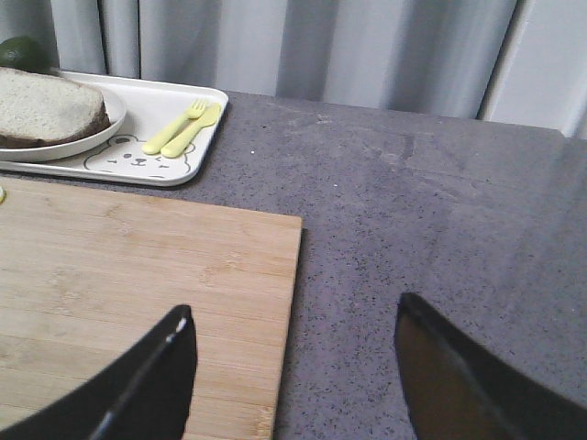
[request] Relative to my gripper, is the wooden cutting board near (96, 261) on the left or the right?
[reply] Left
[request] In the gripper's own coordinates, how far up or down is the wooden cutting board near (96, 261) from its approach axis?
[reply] Down by 3.8 inches
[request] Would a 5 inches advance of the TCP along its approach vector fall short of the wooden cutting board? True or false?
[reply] True
